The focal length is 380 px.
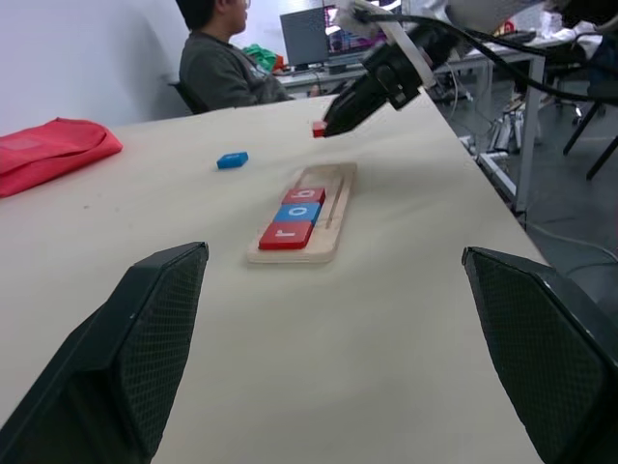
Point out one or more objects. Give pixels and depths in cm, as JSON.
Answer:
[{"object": "seated person", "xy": [223, 69], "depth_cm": 92.9}]

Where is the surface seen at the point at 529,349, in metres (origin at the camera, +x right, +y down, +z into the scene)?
(0.042, 0.022, 0.072)

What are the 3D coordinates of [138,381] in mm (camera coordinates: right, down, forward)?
(-28, 24, 61)

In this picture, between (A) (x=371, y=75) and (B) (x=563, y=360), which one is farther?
(A) (x=371, y=75)

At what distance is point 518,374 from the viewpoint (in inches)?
2.97

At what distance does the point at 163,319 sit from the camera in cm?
7.0

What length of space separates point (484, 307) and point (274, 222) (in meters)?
0.174

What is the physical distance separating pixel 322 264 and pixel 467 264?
0.394 ft

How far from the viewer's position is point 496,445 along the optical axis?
9.0 centimetres

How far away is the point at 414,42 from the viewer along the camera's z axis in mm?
292

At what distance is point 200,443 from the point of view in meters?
0.102

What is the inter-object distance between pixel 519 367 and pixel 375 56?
28.8cm

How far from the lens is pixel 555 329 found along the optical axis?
2.55 inches

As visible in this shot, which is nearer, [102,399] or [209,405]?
[102,399]

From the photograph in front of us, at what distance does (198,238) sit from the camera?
10.56 inches

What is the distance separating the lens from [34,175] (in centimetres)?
48.8

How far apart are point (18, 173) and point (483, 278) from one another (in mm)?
574

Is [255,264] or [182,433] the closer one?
[182,433]
